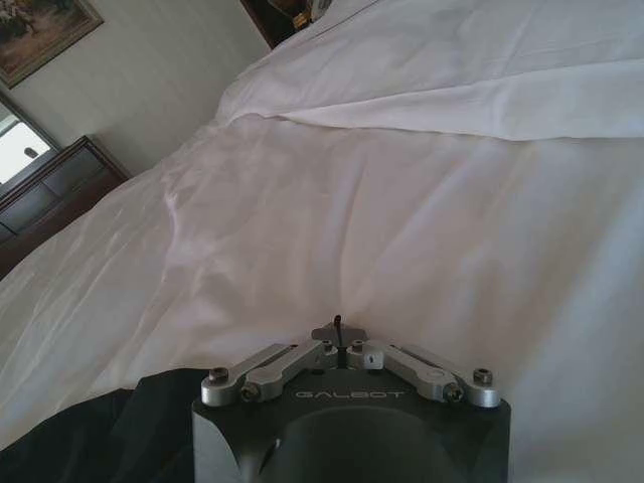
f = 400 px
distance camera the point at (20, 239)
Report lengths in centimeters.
249.8 centimeters
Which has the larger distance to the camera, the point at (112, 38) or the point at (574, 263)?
The point at (112, 38)
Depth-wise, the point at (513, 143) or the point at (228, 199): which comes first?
The point at (513, 143)
